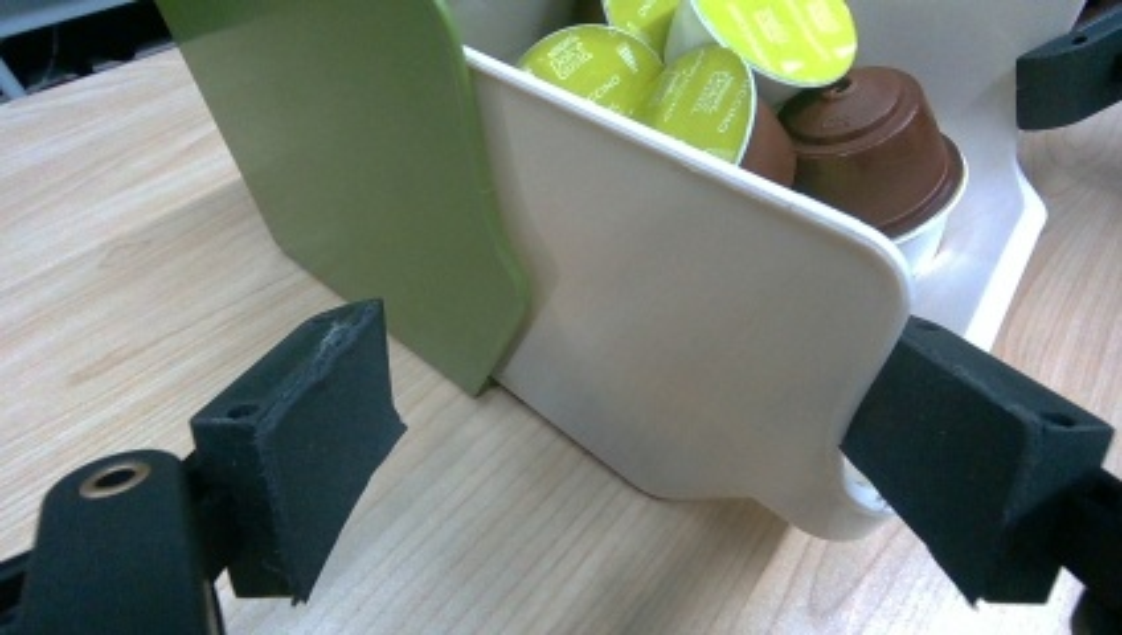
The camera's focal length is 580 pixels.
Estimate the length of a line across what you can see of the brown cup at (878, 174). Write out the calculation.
True size: about 4.3 cm
Edges: (829, 89), (910, 228)
Apparent size = sqrt((910 - 829)^2 + (228 - 89)^2) = 161 px
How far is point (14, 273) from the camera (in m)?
0.234
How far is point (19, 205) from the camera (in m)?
0.265
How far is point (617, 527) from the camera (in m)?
0.160
